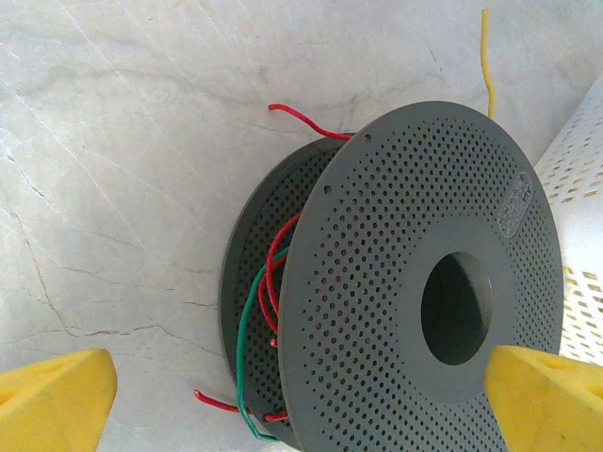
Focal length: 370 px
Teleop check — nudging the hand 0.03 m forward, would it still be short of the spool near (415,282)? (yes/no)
Yes
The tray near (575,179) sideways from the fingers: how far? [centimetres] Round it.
Right: 19 cm
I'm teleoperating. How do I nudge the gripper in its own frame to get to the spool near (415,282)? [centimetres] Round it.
Right: 5 cm, down: 2 cm, forward: 7 cm
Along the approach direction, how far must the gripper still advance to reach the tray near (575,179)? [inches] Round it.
7 in
